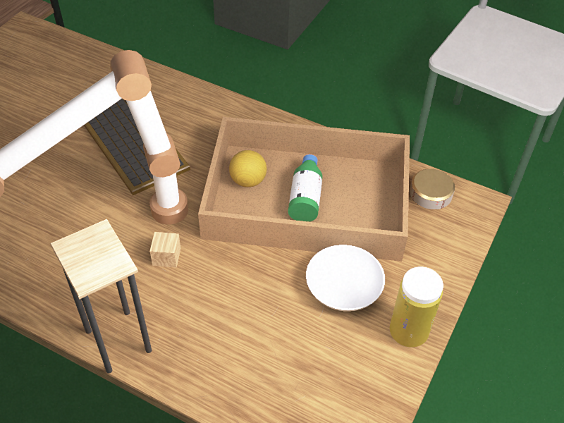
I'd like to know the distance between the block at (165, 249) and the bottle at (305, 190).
Around 0.29 m.
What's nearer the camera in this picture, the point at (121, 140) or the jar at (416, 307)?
The jar at (416, 307).
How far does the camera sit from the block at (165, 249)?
Around 1.33 m.
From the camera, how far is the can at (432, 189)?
Around 1.45 m.
